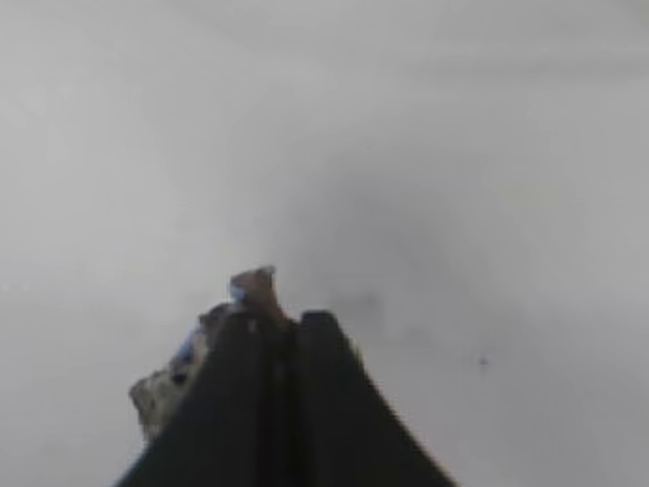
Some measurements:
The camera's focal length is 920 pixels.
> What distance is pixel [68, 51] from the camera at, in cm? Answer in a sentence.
The camera is 15.3 centimeters from pixel [68, 51].
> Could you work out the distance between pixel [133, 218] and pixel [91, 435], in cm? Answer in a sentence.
That's roughly 3.6 centimeters.
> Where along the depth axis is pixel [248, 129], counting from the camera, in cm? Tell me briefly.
Close to 15.2 centimeters.
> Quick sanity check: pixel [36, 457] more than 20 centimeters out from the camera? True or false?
False
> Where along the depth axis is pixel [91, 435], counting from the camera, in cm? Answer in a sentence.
It's 15.6 centimeters away.
